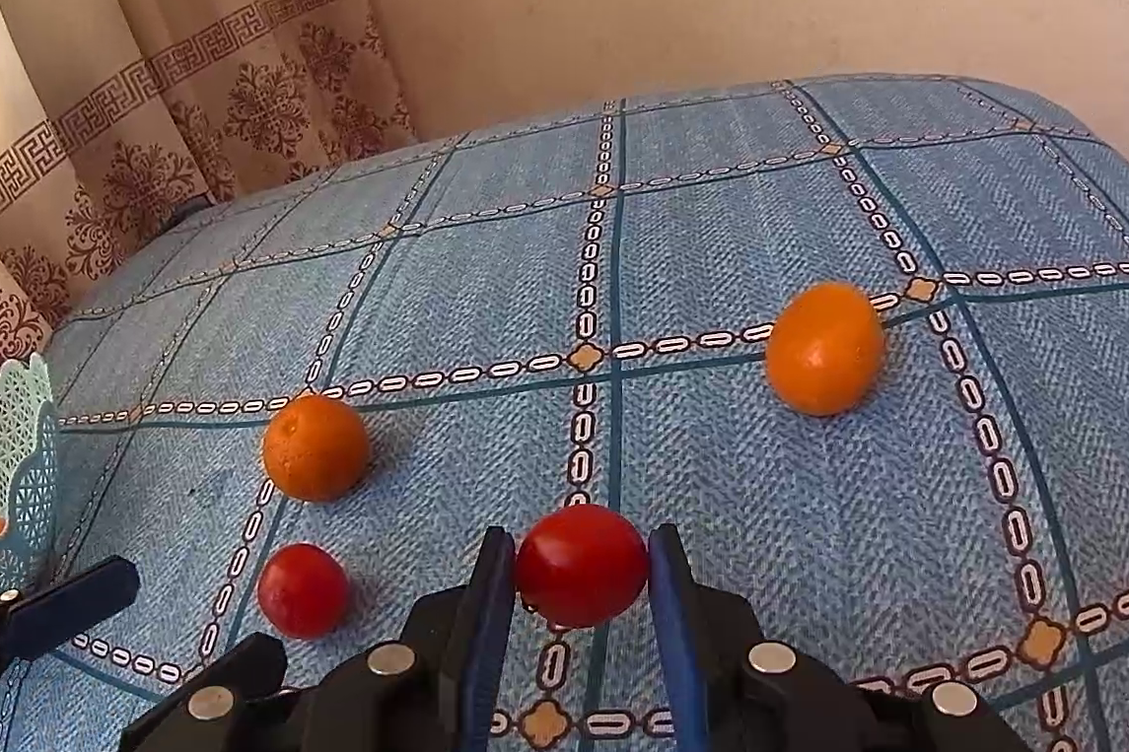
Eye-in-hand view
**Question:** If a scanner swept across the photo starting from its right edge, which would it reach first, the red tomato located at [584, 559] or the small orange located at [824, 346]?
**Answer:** the small orange

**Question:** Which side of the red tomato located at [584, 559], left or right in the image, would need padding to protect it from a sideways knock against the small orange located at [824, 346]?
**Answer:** right

